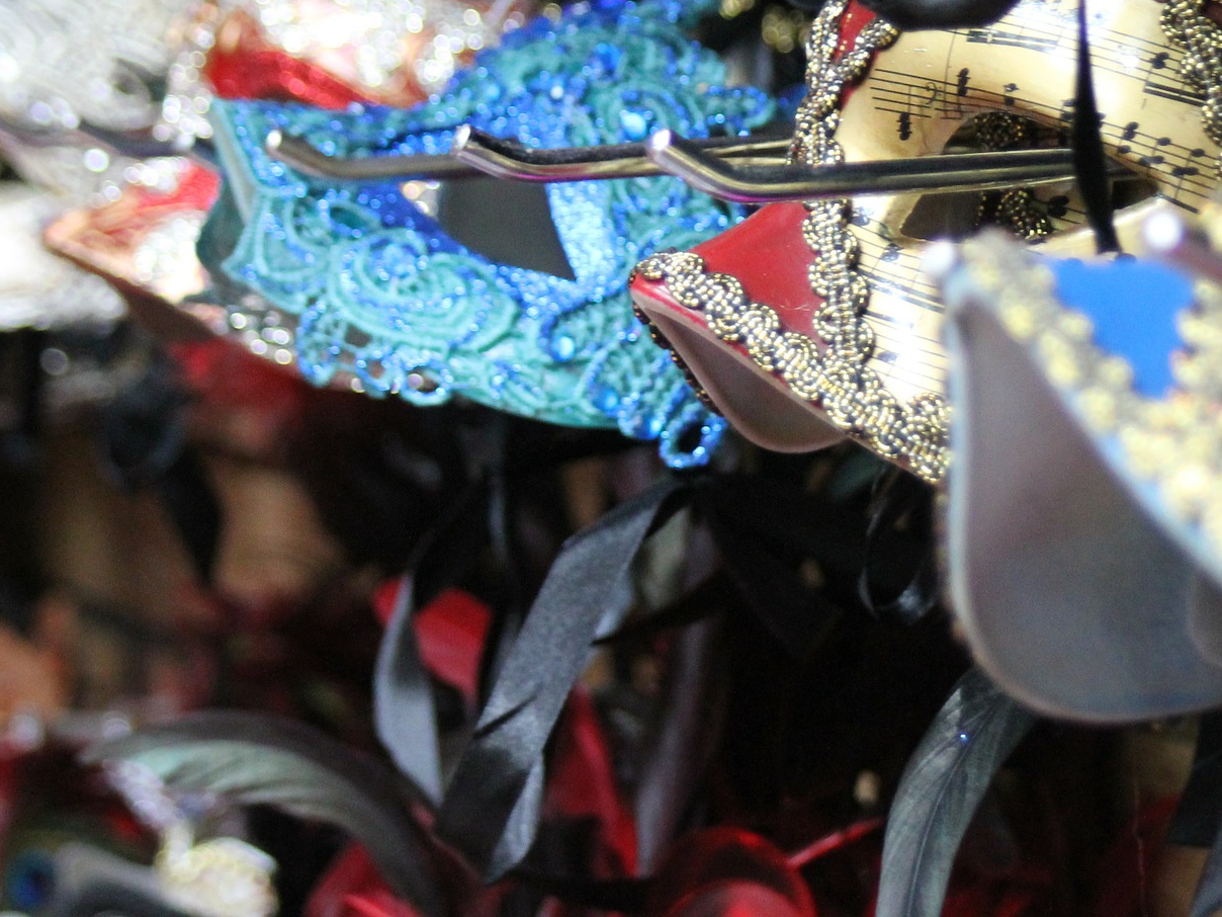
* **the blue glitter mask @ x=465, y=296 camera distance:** 42.5cm.
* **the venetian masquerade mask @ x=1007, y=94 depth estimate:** 34.5cm.
